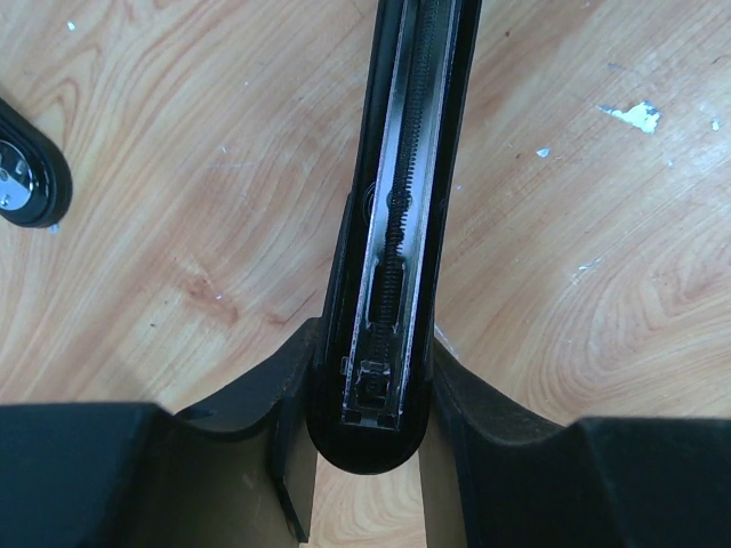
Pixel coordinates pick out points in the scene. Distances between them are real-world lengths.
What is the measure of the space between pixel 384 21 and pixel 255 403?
0.089m

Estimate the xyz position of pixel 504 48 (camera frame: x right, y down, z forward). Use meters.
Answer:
(0.041, -0.071, 0.137)

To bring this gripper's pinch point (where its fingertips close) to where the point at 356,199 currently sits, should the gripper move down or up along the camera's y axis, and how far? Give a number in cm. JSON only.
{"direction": "up", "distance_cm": 3.7}

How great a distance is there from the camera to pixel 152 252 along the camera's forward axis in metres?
0.189

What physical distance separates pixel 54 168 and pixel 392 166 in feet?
0.530

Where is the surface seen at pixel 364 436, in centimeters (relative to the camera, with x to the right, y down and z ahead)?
(-0.2, 3.4, 9.6)

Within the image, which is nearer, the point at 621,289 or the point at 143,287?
the point at 621,289

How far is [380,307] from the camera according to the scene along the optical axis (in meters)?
0.101

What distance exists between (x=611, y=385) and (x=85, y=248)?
0.222m

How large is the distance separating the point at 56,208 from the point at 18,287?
5.4 cm

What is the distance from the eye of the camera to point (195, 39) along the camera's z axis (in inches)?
6.35

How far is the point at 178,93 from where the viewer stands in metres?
0.168

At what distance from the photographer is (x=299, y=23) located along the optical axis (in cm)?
15.1

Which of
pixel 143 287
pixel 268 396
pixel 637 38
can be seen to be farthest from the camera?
pixel 143 287

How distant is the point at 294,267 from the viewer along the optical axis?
17.4 centimetres

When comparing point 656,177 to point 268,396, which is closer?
point 268,396

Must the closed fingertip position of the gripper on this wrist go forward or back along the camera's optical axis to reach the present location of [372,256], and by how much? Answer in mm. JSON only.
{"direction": "back", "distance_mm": 48}

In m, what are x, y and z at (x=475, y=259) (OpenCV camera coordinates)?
(0.036, -0.006, 0.156)

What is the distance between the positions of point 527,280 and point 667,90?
6.9cm

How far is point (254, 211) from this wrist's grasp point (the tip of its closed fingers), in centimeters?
6.7

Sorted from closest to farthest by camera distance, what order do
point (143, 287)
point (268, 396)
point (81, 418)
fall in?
point (81, 418), point (268, 396), point (143, 287)

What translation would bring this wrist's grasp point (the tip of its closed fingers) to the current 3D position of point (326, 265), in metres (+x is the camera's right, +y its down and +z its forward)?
(-0.017, -0.023, 0.021)

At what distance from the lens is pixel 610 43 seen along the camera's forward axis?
13.0 cm

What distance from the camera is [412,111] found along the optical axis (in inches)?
3.99

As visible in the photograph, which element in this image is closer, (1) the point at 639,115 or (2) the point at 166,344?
(1) the point at 639,115

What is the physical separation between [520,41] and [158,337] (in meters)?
0.184

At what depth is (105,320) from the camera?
0.670ft
